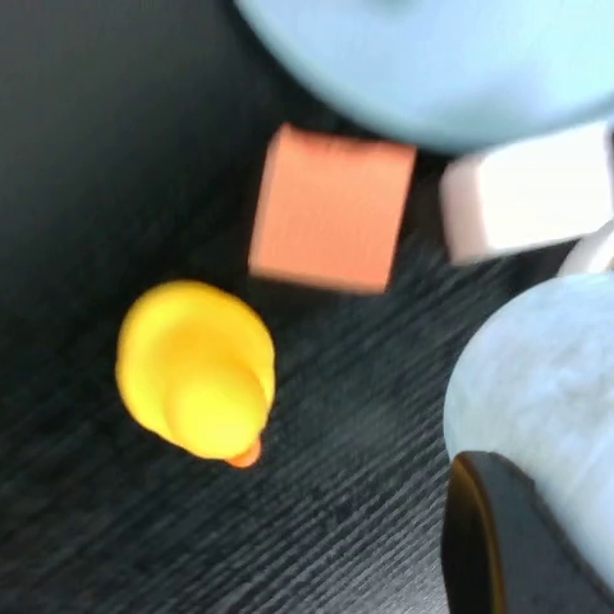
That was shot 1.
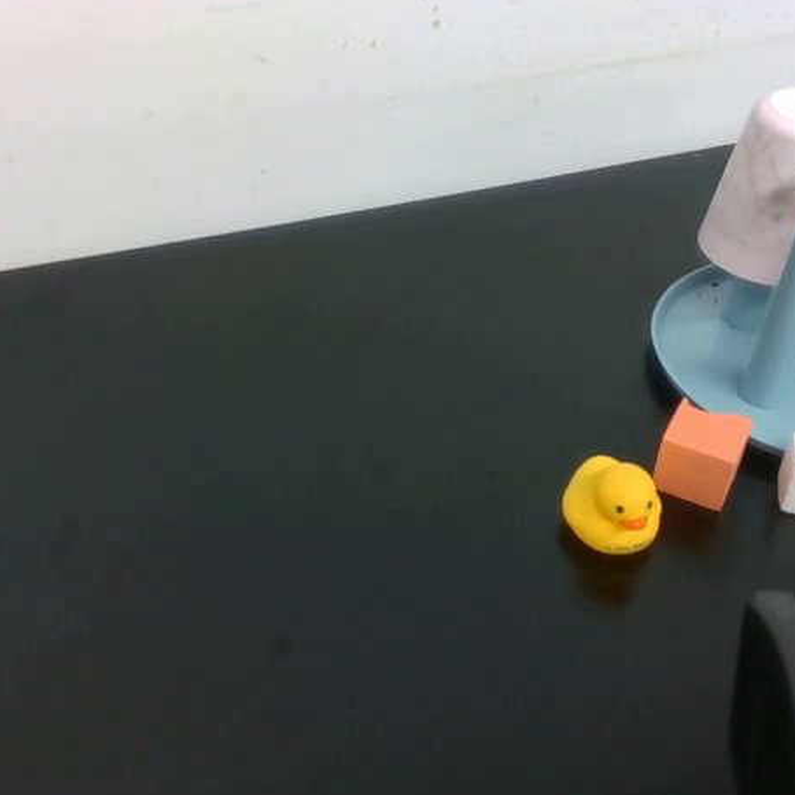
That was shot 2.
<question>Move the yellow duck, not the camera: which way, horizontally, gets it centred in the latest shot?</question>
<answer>left</answer>
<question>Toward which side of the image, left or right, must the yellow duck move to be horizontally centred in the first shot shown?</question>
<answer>right</answer>
